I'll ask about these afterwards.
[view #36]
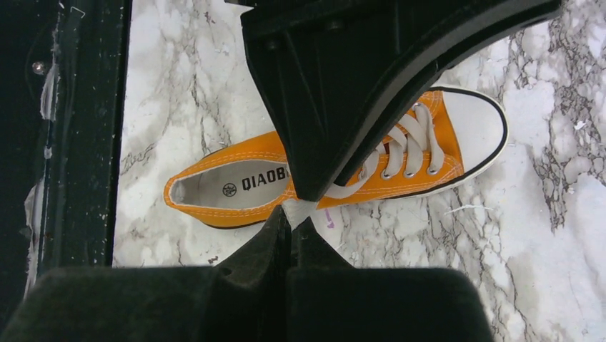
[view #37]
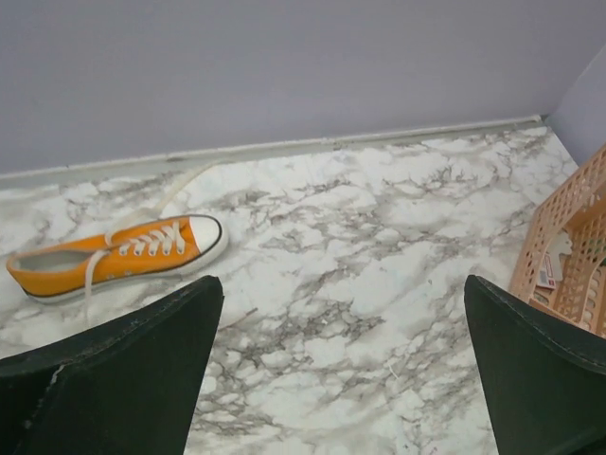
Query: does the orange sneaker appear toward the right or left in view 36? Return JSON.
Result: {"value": "right"}
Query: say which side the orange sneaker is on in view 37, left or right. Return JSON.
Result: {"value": "left"}
